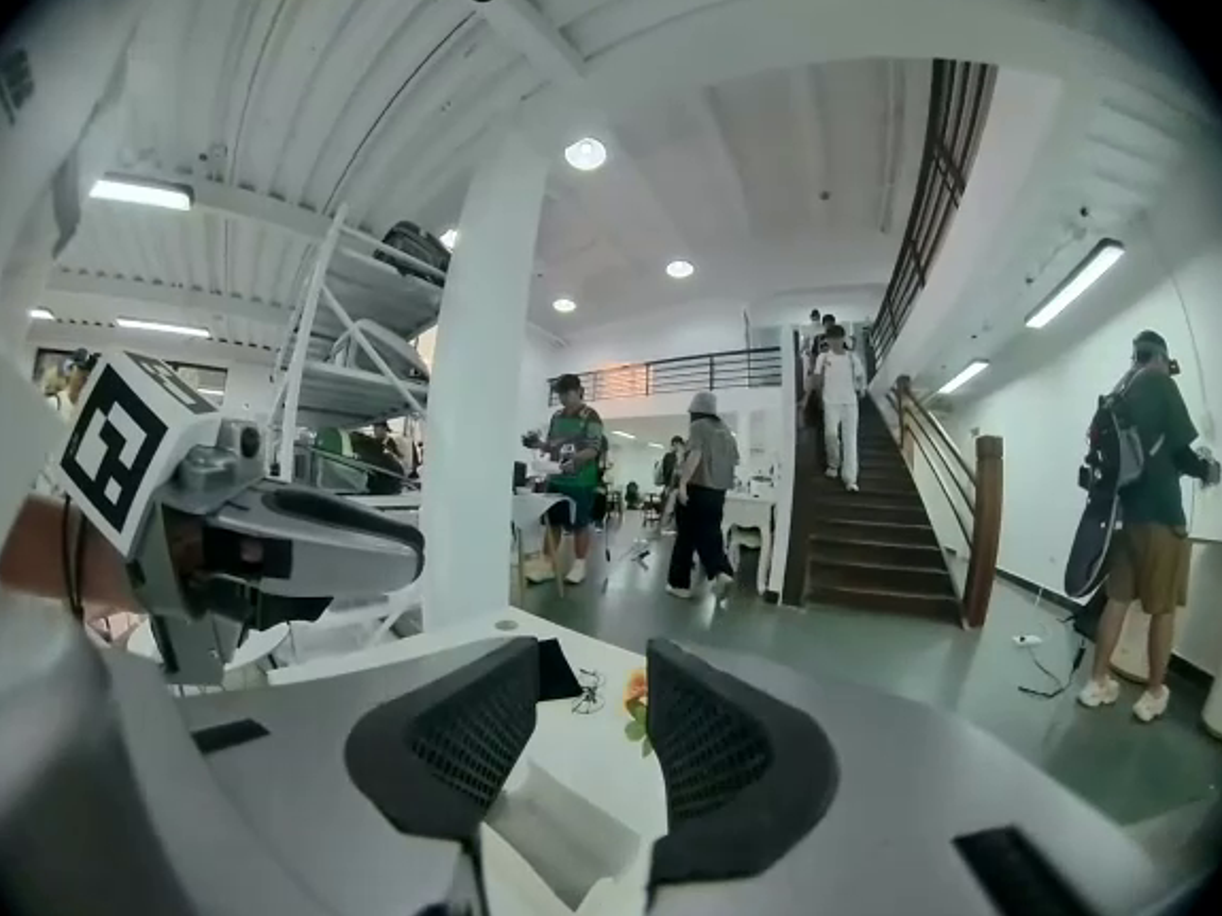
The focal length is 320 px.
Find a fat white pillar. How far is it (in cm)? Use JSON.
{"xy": [479, 396], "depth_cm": 103.2}
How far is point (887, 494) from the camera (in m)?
2.518
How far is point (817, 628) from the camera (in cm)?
166.6
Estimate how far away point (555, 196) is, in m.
4.308
